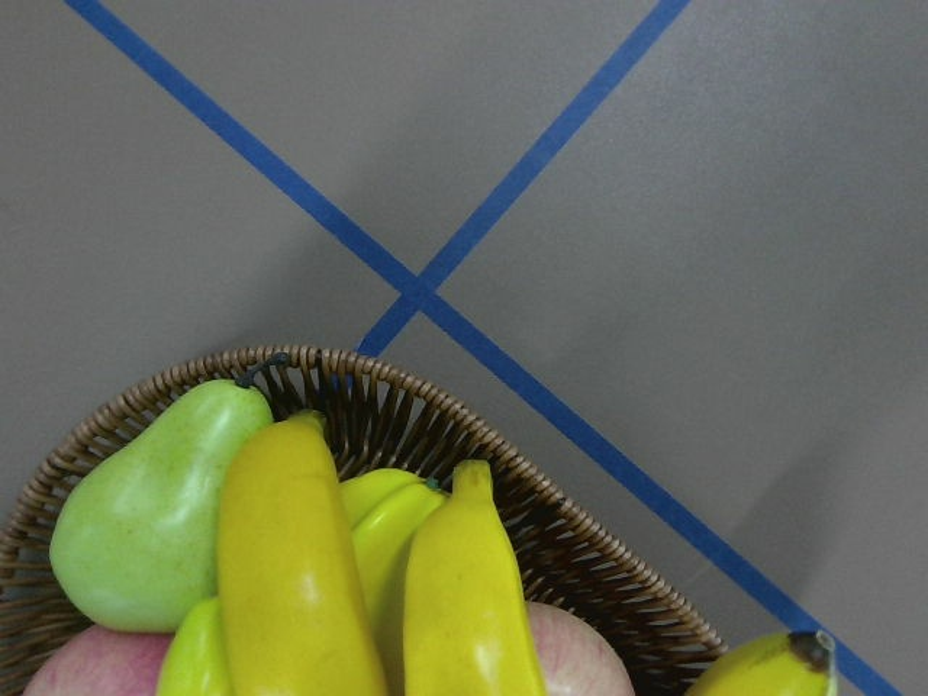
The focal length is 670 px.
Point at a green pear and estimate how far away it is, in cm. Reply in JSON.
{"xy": [134, 540], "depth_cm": 20.9}
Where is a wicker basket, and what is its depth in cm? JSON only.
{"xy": [392, 419], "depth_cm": 26.1}
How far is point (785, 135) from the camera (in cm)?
28.2
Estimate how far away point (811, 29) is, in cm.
28.2
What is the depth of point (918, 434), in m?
0.278
